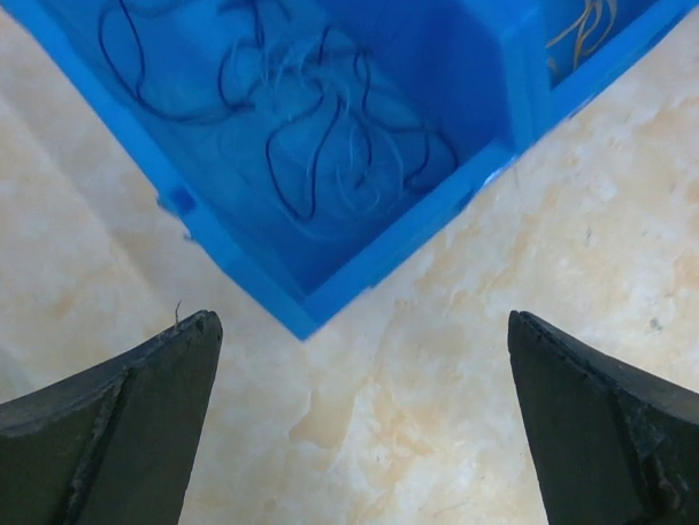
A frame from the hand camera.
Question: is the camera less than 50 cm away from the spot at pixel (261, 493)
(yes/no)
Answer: yes

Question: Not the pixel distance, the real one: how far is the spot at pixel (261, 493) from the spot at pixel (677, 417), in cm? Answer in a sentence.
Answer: The 3D distance between the spot at pixel (261, 493) and the spot at pixel (677, 417) comes to 25.2 cm.

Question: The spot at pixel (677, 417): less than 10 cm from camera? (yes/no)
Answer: yes

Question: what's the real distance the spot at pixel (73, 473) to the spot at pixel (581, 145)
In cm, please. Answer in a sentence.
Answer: The actual distance between the spot at pixel (73, 473) and the spot at pixel (581, 145) is close to 30.8 cm.

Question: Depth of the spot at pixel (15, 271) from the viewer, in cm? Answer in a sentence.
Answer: The distance from the camera to the spot at pixel (15, 271) is 30.1 cm.

